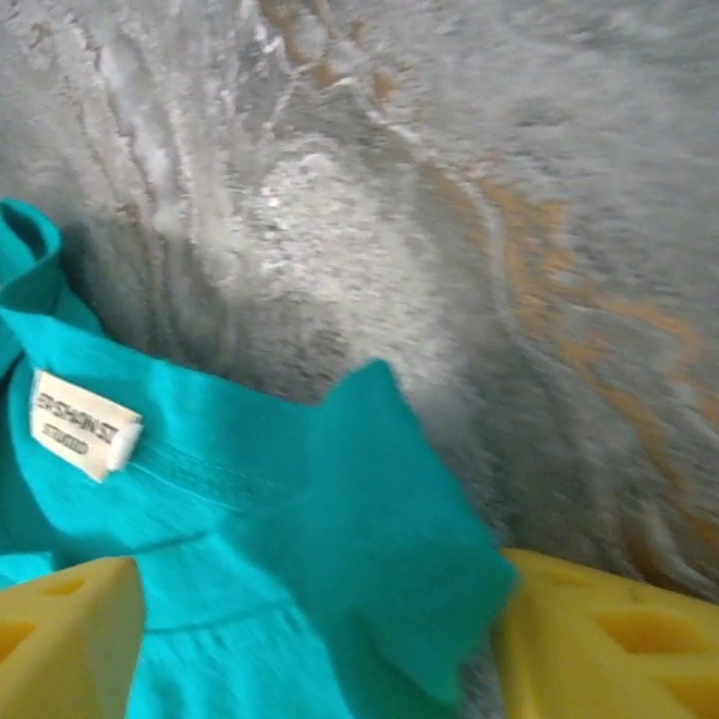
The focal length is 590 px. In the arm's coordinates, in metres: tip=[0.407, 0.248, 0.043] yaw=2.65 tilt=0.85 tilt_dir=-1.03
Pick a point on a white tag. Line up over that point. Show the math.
White tag: at (84, 423)
Where the gripper would land: (407, 539)
Offset right in the image ≈ -0.061 m
Offset up in the image ≈ 0.021 m
Image right, in the arm's axes = (cos(yaw), sin(yaw)) = (cos(2.65), sin(2.65)) = (-0.882, 0.472)
Image up, in the arm's axes = (-sin(yaw), cos(yaw)) = (-0.472, -0.882)
Move = offset right × image right + offset up × image up = -0.061 × (-0.882, 0.472) + 0.021 × (-0.472, -0.882) = (0.044, -0.047) m
Goal = tip + move = (0.407, 0.248) + (0.044, -0.047) = (0.451, 0.201) m
Length of the move = √(0.044² + (-0.047)²) = 0.064 m
Lined up to begin with (within 0.02 m)? 0.064 ≥ 0.02, so no
